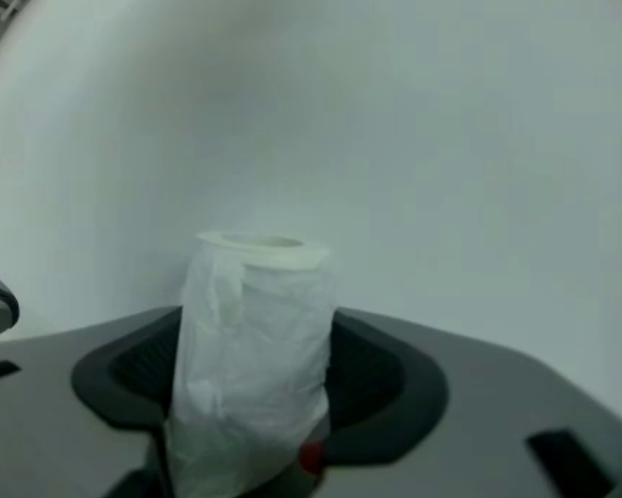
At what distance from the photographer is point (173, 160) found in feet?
0.42

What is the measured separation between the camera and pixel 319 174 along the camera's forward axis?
13.0cm

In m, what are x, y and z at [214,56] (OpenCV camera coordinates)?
(-0.070, -0.154, 0.119)

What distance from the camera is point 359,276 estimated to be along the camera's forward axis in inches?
5.37

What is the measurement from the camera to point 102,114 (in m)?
0.12

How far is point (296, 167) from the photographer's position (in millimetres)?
130

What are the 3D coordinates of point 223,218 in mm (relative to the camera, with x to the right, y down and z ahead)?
(-57, -19, 134)

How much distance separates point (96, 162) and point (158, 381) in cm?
20.3

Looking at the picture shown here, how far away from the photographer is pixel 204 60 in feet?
0.39

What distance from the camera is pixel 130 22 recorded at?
10.7cm

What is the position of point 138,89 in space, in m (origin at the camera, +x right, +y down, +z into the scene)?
(-0.152, -0.142, 0.121)

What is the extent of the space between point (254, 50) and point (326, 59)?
2.26 inches

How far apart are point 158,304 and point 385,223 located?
171mm

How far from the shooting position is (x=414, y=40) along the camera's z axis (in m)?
0.12

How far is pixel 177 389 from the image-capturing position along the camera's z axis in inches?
3.08

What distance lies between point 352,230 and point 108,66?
305 millimetres

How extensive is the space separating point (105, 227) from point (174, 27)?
0.21 metres

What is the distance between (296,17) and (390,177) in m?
0.15
